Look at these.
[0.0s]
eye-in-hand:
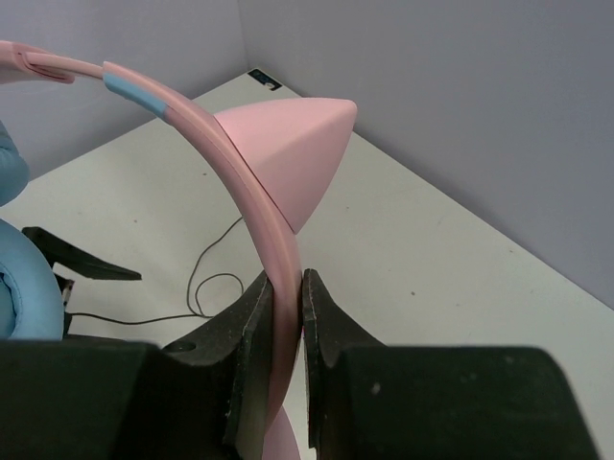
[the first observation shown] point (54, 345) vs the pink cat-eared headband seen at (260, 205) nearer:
Point (54, 345).
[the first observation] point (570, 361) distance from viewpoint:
21.9 inches.
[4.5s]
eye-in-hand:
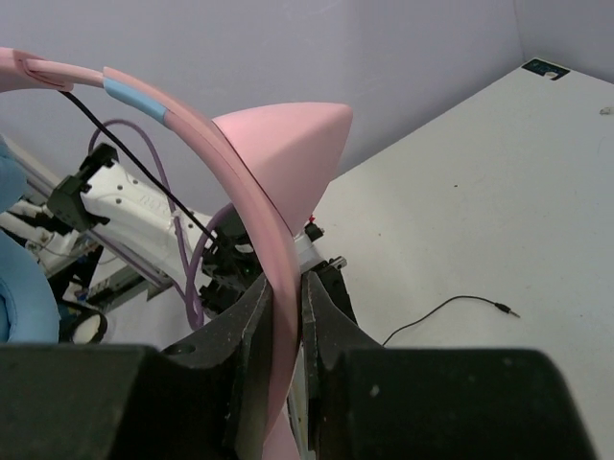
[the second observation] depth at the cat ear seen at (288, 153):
5.0 inches.
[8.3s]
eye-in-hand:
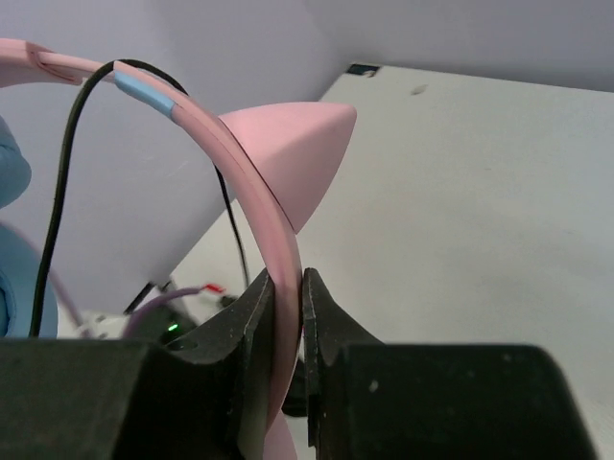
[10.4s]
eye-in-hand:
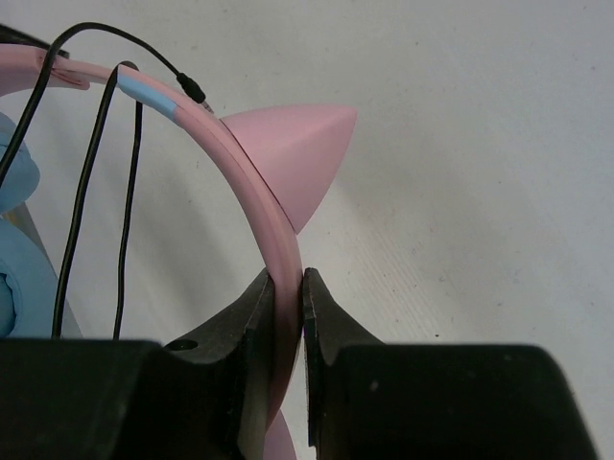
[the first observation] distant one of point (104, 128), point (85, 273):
Point (104, 128).
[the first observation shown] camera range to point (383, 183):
30.2 inches.
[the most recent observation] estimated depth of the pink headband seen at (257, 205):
5.0 inches.
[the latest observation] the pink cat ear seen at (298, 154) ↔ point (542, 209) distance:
9.9 inches.
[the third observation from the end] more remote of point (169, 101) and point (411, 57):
Point (411, 57).
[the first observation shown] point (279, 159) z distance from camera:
4.8 inches.
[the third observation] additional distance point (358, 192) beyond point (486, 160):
5.1 inches.
